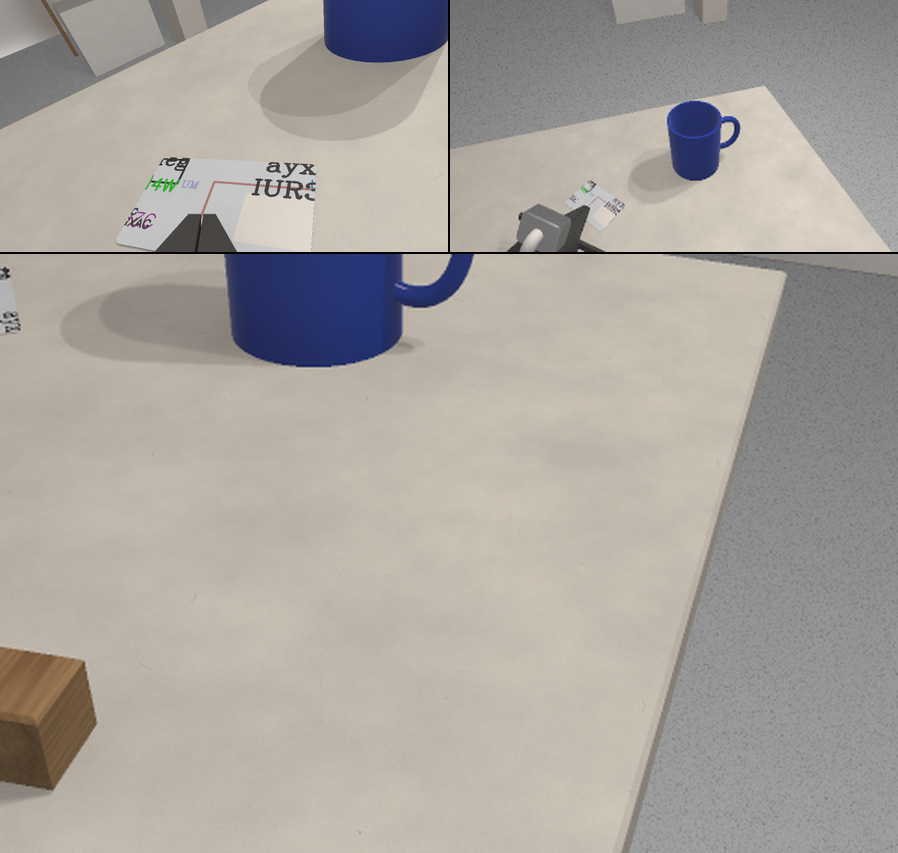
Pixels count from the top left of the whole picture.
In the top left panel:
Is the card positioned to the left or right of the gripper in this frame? Right
